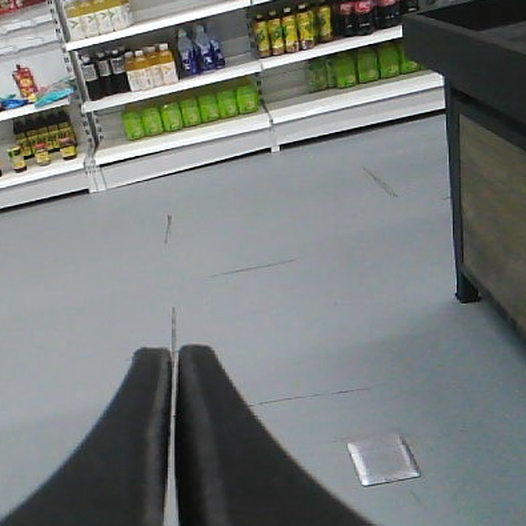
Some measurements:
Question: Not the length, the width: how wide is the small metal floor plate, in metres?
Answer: 0.116 metres.

